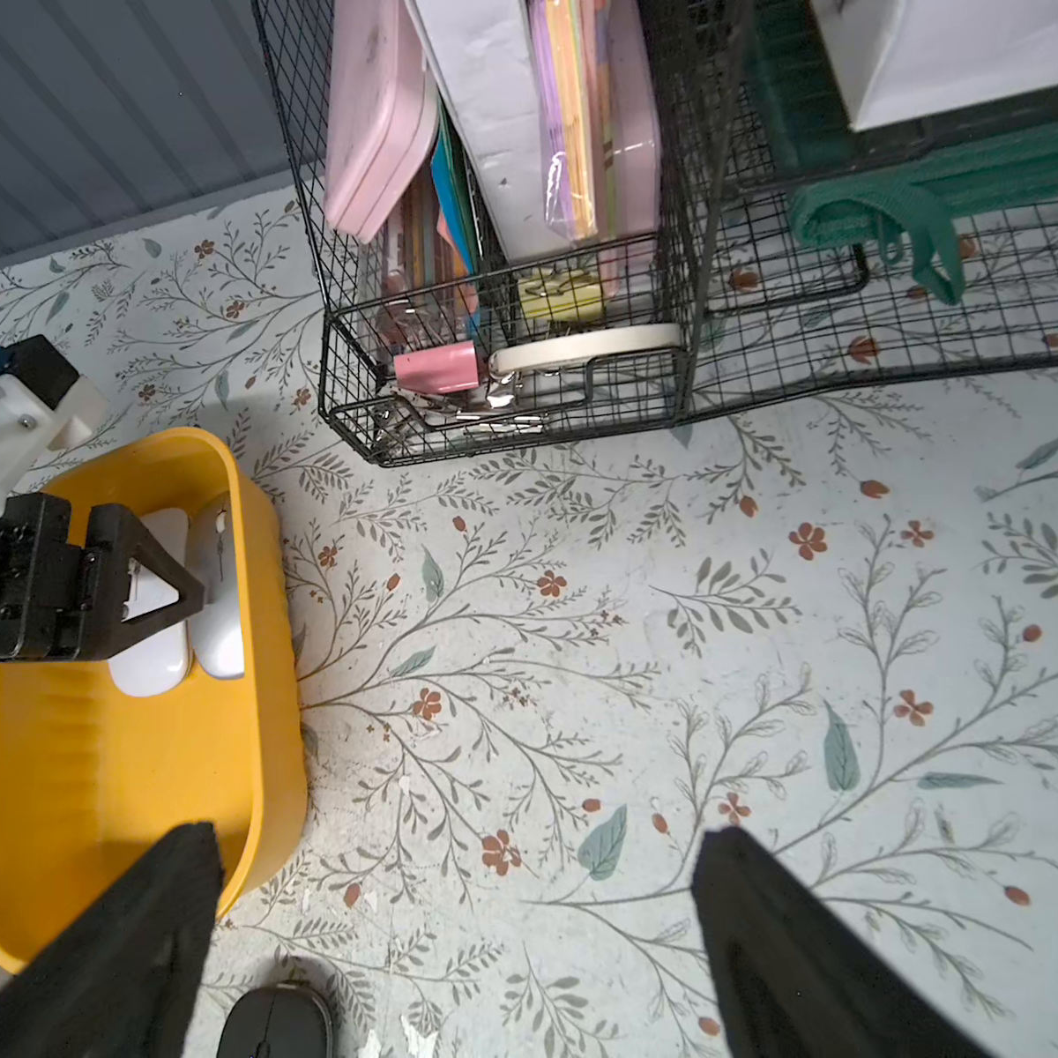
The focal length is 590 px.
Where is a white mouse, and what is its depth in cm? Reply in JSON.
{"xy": [214, 626], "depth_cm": 34.9}
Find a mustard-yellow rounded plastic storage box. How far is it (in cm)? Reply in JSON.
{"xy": [102, 765], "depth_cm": 35.5}
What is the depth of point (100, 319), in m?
0.514
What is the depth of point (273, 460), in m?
0.411
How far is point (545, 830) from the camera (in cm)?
29.1
